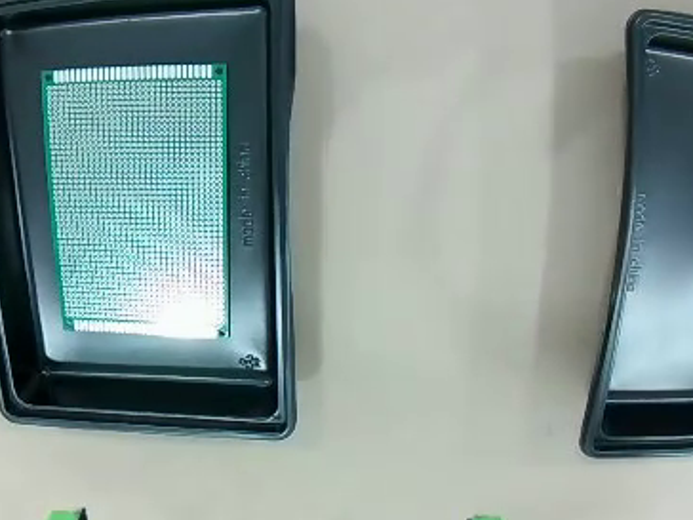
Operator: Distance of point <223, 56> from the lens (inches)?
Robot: 10 inches
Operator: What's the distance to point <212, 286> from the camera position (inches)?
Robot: 11 inches
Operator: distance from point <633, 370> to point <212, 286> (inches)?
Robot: 8 inches
